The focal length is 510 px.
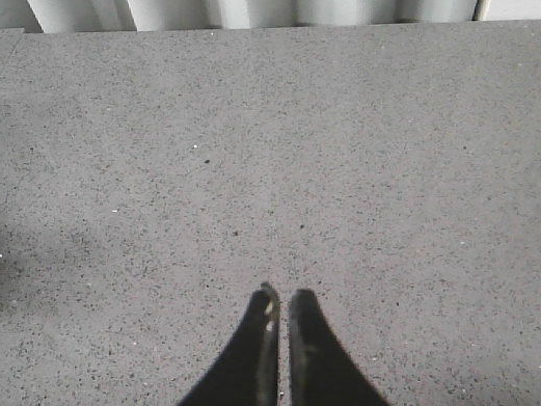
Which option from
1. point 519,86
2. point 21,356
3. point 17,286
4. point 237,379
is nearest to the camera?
point 237,379

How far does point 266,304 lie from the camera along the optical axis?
0.103 m

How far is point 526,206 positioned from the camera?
1.459 ft

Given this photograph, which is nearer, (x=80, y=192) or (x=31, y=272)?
(x=31, y=272)

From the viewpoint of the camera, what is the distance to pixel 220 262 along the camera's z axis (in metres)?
0.440

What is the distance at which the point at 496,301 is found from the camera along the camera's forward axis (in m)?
0.398

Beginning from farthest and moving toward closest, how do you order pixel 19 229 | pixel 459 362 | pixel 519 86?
1. pixel 519 86
2. pixel 19 229
3. pixel 459 362

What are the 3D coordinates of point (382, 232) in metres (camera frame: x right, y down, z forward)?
(0.098, 0.025, 0.443)

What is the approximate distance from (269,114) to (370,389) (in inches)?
18.78

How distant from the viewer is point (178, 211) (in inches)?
18.71

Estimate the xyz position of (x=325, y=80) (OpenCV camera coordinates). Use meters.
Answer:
(0.061, -0.136, 0.559)

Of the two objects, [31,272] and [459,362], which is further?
[31,272]

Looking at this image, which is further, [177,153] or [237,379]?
[177,153]

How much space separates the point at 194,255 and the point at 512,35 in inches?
17.07

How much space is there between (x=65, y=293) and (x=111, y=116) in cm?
20.8

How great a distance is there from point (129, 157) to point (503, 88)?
39.2cm

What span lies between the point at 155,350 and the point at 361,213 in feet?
0.683

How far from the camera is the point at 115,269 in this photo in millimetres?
445

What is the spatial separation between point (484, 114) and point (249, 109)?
0.241 m

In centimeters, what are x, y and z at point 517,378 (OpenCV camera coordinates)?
(17.5, 12.4, 36.5)

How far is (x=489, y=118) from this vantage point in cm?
50.4

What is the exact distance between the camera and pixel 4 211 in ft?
1.607

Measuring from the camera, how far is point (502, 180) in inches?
18.17
